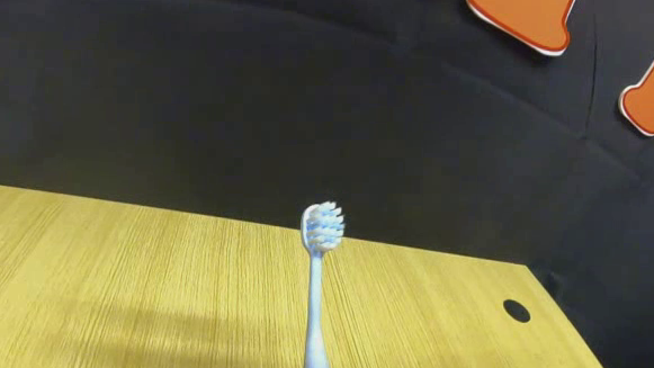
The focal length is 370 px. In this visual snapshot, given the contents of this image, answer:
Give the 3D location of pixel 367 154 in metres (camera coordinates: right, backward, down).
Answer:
(0.050, -0.446, -0.042)

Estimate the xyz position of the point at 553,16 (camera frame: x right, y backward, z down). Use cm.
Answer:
(29.6, -36.0, -27.1)

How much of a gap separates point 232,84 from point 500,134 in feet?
1.152

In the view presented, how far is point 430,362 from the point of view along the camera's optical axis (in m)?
0.340

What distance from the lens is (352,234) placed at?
0.514 metres

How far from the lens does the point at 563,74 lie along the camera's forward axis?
0.415 meters

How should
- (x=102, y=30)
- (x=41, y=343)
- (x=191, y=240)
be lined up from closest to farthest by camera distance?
(x=41, y=343), (x=102, y=30), (x=191, y=240)

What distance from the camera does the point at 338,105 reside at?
403mm

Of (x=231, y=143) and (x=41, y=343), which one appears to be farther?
(x=231, y=143)

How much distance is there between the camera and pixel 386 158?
454 mm

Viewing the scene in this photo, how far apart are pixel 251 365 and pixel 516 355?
1.136 ft

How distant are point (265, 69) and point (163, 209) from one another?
0.848 ft

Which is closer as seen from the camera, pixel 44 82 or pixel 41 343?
pixel 41 343

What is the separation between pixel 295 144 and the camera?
0.424 metres

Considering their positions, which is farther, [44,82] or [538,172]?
[538,172]

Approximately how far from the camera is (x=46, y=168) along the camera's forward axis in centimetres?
38.3

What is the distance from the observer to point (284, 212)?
47.7cm

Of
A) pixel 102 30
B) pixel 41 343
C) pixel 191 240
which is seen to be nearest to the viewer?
pixel 41 343

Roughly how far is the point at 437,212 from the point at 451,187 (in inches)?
1.93

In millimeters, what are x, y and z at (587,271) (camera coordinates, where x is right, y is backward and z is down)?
(582, -626, 188)

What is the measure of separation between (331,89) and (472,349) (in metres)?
0.389

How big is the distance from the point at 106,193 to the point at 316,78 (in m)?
0.320

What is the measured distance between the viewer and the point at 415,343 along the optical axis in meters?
0.364
